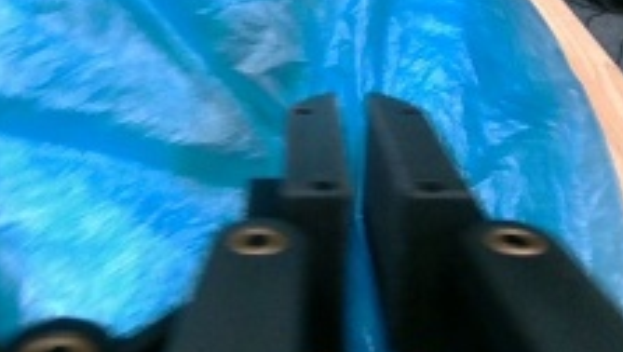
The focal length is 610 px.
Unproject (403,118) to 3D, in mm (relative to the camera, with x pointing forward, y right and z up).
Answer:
(99, 15, 9)

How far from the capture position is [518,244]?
72mm

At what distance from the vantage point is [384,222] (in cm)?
8.5

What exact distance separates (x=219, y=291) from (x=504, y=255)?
0.103ft

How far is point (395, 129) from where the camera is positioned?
95 millimetres

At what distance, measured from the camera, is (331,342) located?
7.8cm

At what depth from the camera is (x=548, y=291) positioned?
2.46 inches

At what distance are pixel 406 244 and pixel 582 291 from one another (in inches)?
0.84

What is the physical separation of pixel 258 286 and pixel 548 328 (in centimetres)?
2.8

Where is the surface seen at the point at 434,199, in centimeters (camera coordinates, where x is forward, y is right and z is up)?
(7.6, 1.5, -0.3)

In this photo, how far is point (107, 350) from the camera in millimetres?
58

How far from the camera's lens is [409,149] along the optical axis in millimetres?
88

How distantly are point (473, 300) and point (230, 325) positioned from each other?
0.027 metres

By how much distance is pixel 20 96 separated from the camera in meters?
0.121

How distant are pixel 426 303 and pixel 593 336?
2.5 cm

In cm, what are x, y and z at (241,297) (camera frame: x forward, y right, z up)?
(6.2, -0.7, -1.2)

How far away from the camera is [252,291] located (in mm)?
63
